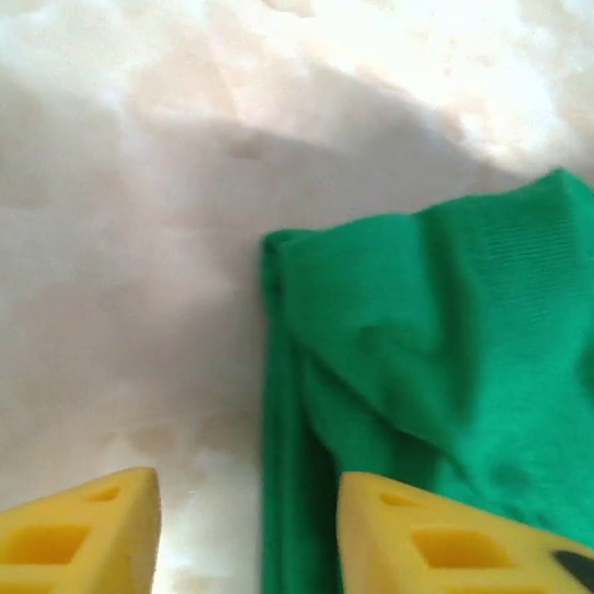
In this image, how far are the gripper's fingertips from the green cloth @ [463, 354]? Answer in inches. Format: JSON
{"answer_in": 2.3}
